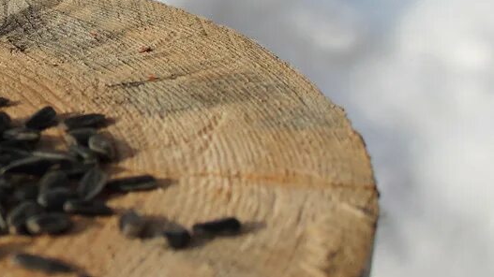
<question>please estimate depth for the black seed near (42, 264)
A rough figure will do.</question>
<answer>30 centimetres</answer>
